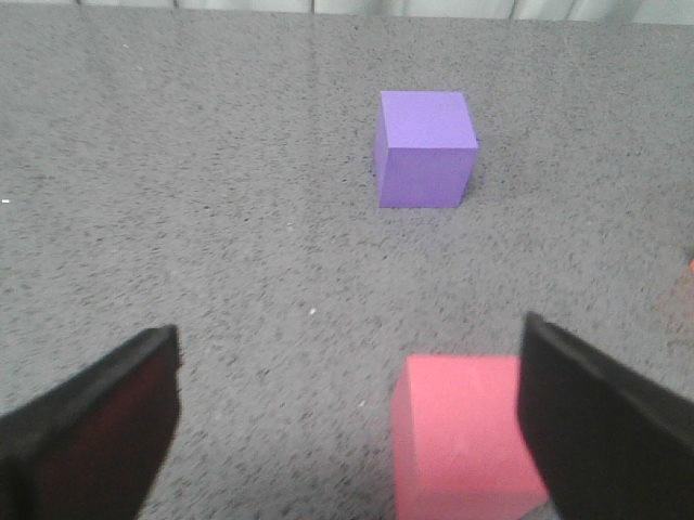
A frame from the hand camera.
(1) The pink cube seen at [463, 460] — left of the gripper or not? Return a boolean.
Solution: false
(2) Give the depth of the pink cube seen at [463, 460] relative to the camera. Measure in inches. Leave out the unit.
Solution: 9.1
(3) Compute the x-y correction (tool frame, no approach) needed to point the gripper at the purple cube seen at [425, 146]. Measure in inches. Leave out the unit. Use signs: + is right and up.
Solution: [+2.1, +0.2]
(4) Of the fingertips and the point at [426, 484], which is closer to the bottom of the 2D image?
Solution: the point at [426, 484]
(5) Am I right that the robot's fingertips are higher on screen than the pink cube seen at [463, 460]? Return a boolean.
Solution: true
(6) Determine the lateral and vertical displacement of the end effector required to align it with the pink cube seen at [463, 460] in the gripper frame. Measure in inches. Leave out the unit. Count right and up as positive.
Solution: [+2.0, -3.9]
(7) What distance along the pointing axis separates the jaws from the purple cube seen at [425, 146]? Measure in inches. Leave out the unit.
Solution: 9.8
